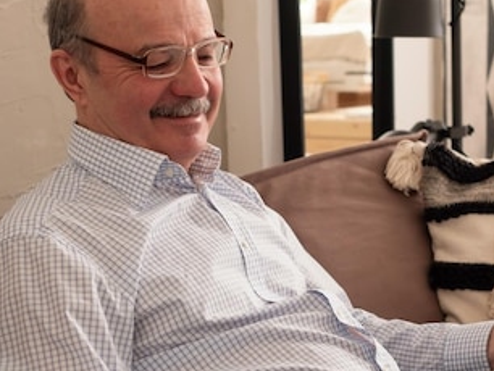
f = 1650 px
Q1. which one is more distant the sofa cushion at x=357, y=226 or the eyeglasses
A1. sofa cushion

